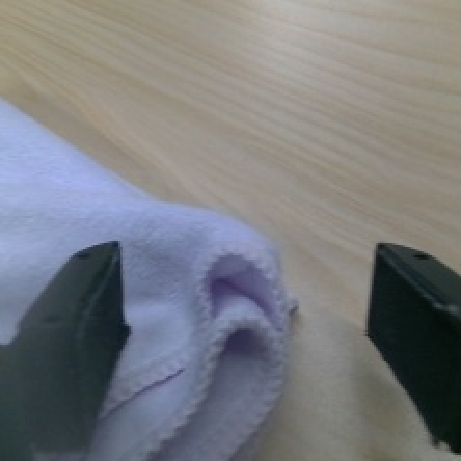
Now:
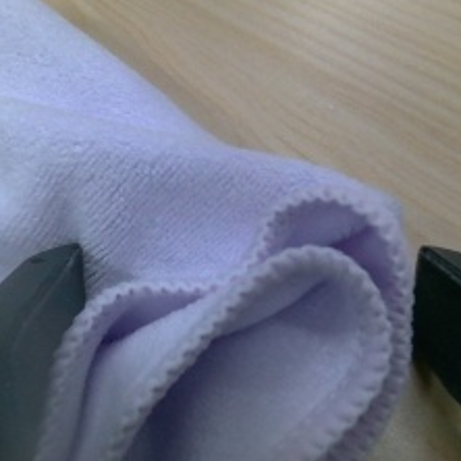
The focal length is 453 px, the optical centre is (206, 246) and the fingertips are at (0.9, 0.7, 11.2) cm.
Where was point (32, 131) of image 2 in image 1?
out of view
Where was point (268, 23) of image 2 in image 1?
[191, 89]
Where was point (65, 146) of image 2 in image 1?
[18, 210]
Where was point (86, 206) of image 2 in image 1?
[36, 258]
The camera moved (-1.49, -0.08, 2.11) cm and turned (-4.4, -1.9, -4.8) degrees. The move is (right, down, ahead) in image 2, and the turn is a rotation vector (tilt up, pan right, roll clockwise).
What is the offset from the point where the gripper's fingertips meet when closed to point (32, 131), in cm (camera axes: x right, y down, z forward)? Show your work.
In image 1: out of view, so can't triangulate
Estimated depth: about 10.6 cm
Right of the camera = (x - centre x) * depth / focal length = (32 - 206) * 10.6 / 453 = -4.1 cm
Down from the camera = (y - centre y) * depth / focal length = (131 - 246) * 10.6 / 453 = -2.7 cm
Offset = (right, down, depth) - fingertips = (-4.1, -2.7, 10.6) - (0.9, 0.7, 11.2) = (-5.0, -3.4, -0.6) cm
If I closed now, would that point be between the fingertips? no
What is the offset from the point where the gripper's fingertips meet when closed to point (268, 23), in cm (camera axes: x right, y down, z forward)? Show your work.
In image 1: (191, 89)
Lens distortion: small
Corrected for the turn = (191, 89) rotated by (4.4, 1.9, 4.8) degrees = (221, 49)
Shift in x = 221 - 268 = -47 px
Pixels from centre = 221 - 206 = 15 px
Depth = (focal length * move right - pixels from centre * move ahead) / shift = (453 * (-1.49) - 15 * 2.11) / (-47) = (-674.97 - 31.65) / (-47) = -706.62 / (-47) = 15.0 cm
Right of the camera = (x - centre x) * depth / focal length = (268 - 206) * 15.0 / 453 = 2.1 cm
Down from the camera = (y - centre y) * depth / focal length = (23 - 246) * 15.0 / 453 = -7.4 cm
Offset = (right, down, depth) - fingertips = (2.1, -7.4, 15.0) - (0.9, 0.7, 11.2) = (1.2, -8.1, 3.8) cm
If I closed now, would that point be between the fingertips? no
